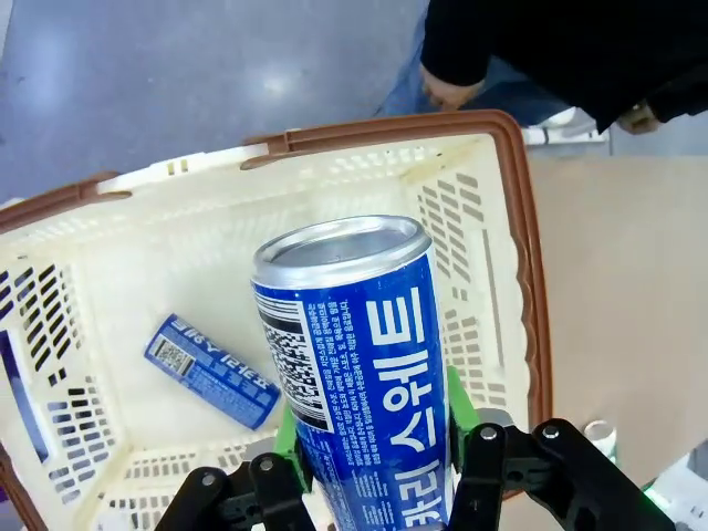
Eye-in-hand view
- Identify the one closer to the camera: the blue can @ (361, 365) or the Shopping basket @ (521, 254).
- the blue can
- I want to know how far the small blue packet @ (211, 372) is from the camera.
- 34.3 centimeters
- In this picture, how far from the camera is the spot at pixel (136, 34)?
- 83.8 centimeters
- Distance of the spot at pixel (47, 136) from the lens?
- 81.6 centimeters
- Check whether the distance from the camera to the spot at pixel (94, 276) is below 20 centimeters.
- no
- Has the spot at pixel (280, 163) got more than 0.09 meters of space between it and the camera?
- yes
